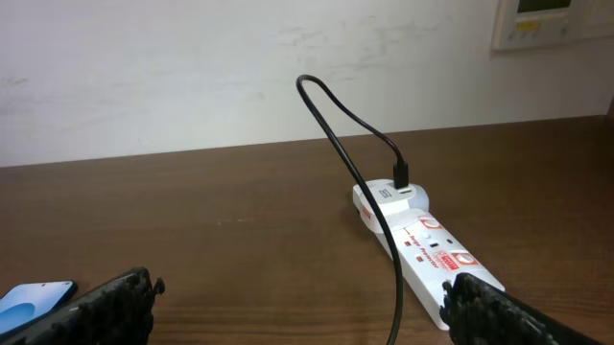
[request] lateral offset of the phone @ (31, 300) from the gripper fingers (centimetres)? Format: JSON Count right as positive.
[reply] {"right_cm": -28.0}
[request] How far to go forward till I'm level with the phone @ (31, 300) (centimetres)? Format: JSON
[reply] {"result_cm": 15.9}
